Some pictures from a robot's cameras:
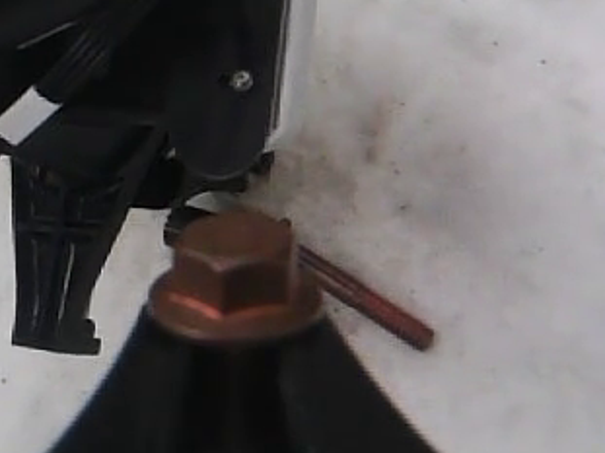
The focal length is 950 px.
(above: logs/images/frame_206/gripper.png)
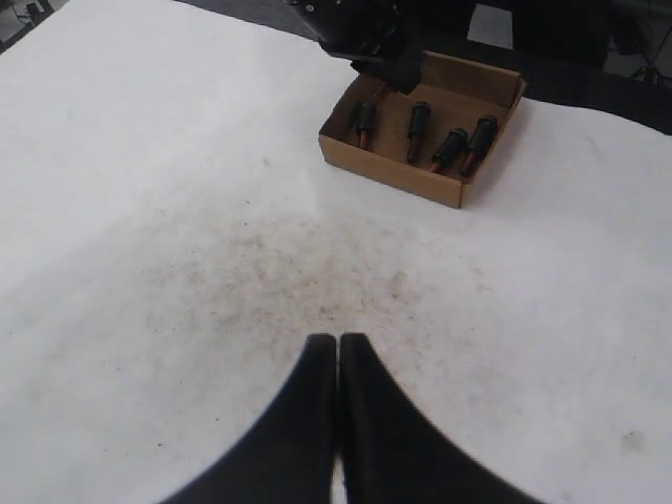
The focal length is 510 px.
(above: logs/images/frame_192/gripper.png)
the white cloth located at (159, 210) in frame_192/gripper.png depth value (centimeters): 54
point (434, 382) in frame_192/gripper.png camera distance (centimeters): 40
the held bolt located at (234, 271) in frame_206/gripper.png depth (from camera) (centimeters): 10
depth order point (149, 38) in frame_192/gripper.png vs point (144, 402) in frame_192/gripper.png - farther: point (149, 38) in frame_192/gripper.png
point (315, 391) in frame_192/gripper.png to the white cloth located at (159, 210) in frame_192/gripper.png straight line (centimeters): 48
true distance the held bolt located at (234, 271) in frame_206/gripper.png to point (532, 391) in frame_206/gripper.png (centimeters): 26
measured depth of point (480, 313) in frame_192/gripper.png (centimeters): 43
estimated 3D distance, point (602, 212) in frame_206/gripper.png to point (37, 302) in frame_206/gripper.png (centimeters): 19
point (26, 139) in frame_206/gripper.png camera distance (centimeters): 24
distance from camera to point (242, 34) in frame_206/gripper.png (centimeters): 23
